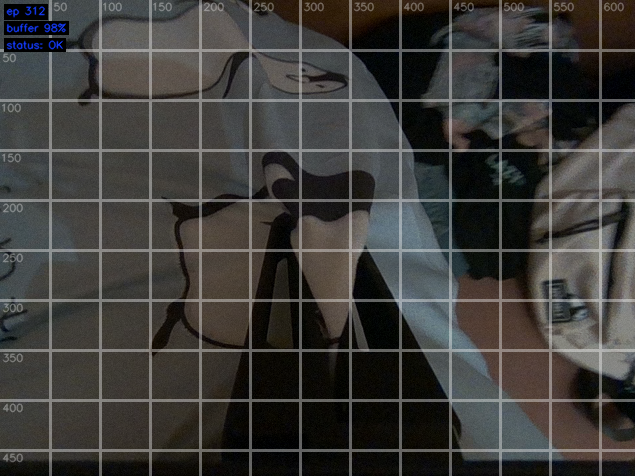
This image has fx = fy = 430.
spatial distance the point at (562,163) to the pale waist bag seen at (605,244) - 9.5 centimetres
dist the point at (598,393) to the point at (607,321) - 11.0 centimetres
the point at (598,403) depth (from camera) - 51.7 centimetres
